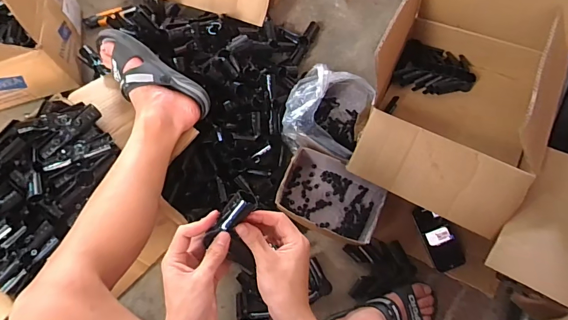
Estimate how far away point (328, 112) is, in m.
0.771
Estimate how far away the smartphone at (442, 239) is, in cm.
81.2
